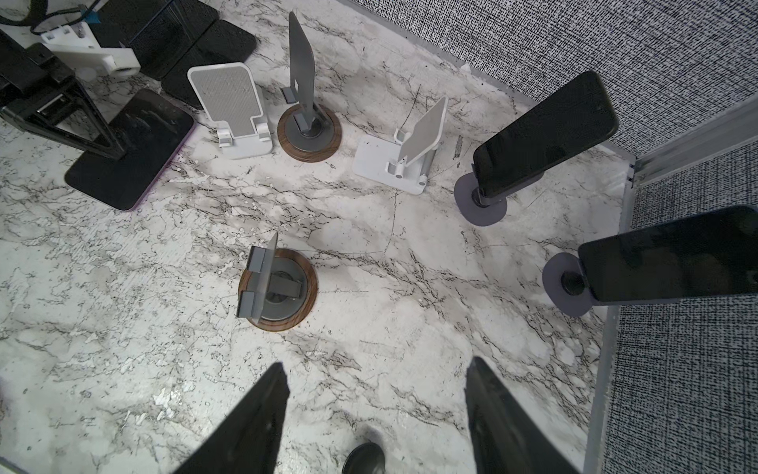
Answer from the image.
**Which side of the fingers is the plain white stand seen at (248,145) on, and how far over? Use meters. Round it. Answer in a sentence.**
Taken left-right from the claw, the plain white stand seen at (248,145) is located 0.16 m left.

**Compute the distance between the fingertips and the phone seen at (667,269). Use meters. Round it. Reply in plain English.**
Straight-line range from the fingertips to the phone seen at (667,269): 0.35 m.

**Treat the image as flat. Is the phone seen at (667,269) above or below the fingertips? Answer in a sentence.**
The phone seen at (667,269) appears above the fingertips in the image.

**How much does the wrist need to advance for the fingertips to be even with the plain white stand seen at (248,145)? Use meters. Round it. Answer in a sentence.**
Along where the gripper points, the separation between its tips and the plain white stand seen at (248,145) is 0.32 m.

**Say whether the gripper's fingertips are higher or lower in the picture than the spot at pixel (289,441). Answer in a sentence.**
The gripper's fingertips are higher in the picture.

